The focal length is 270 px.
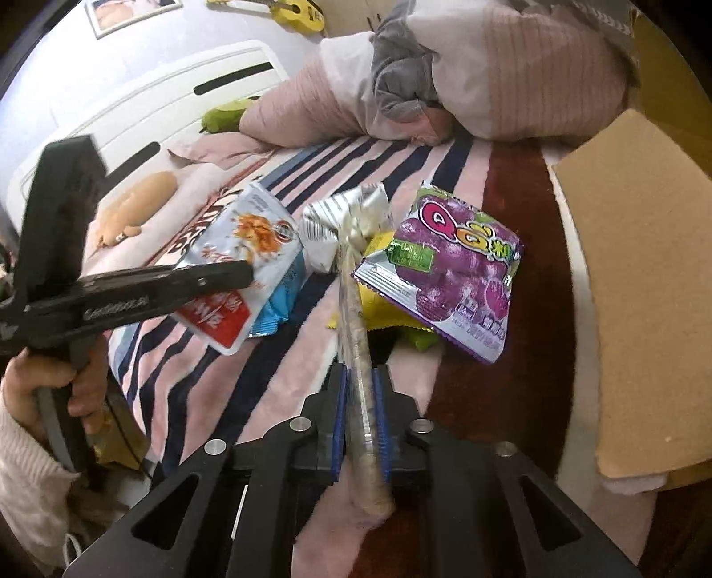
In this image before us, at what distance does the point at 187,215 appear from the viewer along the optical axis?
513 mm

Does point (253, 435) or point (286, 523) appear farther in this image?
point (253, 435)

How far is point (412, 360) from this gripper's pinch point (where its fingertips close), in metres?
0.037

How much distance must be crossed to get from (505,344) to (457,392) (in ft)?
0.124

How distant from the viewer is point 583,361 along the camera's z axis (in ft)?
0.335

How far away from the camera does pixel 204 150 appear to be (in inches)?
25.94

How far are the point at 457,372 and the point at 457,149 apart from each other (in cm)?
34.7

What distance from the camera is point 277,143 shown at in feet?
2.202

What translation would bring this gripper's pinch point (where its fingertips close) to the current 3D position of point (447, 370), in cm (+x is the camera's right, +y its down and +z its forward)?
(4.8, -0.1, 0.7)

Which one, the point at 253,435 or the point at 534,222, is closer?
the point at 253,435

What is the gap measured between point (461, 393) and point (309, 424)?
8.2 cm

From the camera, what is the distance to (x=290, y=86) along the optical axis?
20.19 inches

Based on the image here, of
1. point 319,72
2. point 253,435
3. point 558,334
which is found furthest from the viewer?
point 319,72

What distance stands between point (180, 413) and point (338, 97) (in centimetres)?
58.5

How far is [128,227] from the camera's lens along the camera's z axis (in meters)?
0.443

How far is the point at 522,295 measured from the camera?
0.143 metres

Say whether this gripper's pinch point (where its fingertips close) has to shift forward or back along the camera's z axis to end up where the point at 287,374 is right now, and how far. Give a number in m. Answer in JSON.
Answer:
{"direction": "forward", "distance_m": 0.043}

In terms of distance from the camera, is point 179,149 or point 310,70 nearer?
point 310,70

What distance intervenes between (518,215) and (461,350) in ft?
0.442

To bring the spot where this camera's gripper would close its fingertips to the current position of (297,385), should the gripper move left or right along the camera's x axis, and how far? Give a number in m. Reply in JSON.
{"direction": "left", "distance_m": 0.037}

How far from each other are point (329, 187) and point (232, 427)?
330 millimetres

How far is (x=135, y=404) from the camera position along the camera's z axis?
0.716 feet

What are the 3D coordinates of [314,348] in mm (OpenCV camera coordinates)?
(-26, 30, 178)

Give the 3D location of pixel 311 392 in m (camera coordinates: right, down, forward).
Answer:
(-0.026, 0.054, 0.157)

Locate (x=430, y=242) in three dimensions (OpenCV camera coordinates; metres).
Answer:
(0.040, -0.032, 0.138)

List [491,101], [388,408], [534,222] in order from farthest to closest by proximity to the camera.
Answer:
[491,101], [534,222], [388,408]

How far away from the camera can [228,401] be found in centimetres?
17.3
